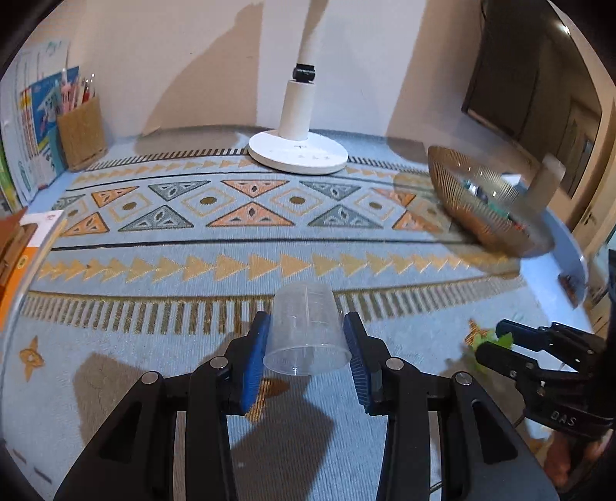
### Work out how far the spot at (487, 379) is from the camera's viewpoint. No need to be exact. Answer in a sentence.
In this image, the depth of the spot at (487, 379) is roughly 14cm.

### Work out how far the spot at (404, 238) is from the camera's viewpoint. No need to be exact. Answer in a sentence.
In this image, the depth of the spot at (404, 238) is roughly 25cm.

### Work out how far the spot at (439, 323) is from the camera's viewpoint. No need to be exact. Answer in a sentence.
In this image, the depth of the spot at (439, 323) is roughly 18cm.

